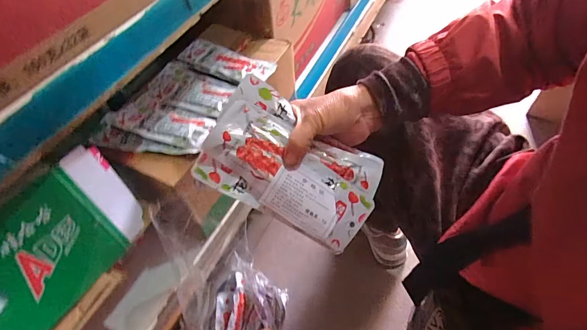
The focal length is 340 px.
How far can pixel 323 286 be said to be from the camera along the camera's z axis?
728 millimetres

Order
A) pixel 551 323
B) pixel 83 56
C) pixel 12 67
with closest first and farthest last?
1. pixel 551 323
2. pixel 12 67
3. pixel 83 56

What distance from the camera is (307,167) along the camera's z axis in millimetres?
348

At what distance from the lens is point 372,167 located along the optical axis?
368mm

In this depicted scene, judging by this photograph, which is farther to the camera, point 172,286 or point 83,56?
point 172,286

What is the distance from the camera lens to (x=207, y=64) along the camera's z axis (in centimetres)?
58.8

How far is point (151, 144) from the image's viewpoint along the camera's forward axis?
0.494 metres

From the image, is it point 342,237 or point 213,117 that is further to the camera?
point 213,117

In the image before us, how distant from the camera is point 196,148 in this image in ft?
1.557

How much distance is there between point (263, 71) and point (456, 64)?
0.329 meters

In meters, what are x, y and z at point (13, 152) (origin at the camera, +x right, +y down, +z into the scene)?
(-0.252, -0.011, 0.304)

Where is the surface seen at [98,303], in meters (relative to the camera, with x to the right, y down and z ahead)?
(-0.238, 0.169, 0.415)

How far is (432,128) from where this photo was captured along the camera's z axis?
43.0cm

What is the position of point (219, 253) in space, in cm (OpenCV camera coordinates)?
(-13.3, 15.8, 61.0)

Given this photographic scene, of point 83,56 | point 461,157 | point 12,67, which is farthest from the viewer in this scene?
point 461,157

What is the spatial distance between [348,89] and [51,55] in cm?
28.5

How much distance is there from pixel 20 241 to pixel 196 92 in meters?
0.309

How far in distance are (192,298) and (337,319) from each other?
0.994 ft

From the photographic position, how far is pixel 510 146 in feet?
1.315

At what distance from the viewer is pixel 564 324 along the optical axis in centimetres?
18.2

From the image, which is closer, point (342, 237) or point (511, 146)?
point (342, 237)

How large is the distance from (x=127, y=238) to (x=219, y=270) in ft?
0.651

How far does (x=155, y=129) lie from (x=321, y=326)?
0.491 meters
